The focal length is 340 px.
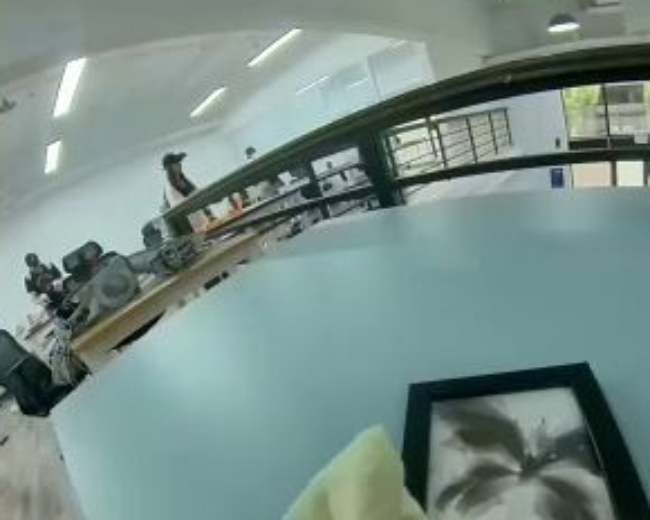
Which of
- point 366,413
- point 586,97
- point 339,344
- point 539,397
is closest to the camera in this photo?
point 539,397

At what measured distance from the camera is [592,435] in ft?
0.36

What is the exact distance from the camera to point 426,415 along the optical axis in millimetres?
166

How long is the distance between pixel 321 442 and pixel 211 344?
0.27 m

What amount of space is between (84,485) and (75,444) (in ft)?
0.35

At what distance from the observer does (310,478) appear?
16.1cm

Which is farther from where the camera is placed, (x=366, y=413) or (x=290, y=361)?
(x=290, y=361)

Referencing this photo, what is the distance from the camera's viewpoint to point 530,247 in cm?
35.3

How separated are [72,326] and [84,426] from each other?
915 mm

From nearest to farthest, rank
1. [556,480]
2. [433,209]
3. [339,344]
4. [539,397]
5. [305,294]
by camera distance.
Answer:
[556,480]
[539,397]
[339,344]
[305,294]
[433,209]

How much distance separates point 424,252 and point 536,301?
21.2 centimetres

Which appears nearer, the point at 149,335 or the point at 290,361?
the point at 290,361

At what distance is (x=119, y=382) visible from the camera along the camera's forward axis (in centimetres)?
43.1

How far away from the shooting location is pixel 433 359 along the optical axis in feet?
0.73

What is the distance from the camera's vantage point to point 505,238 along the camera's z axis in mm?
404

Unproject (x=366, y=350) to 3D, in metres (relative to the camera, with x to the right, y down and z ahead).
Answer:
(0.034, 0.075, 0.268)

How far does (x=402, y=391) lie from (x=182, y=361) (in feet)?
1.02

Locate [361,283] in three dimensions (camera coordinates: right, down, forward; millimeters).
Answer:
(46, 28, 417)

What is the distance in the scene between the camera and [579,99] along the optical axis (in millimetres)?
5217

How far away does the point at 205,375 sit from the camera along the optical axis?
33.8cm

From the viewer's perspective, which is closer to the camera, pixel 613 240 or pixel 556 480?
pixel 556 480

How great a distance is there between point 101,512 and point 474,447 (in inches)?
11.03

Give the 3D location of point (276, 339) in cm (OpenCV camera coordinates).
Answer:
(-5.3, 8.4, 35.4)
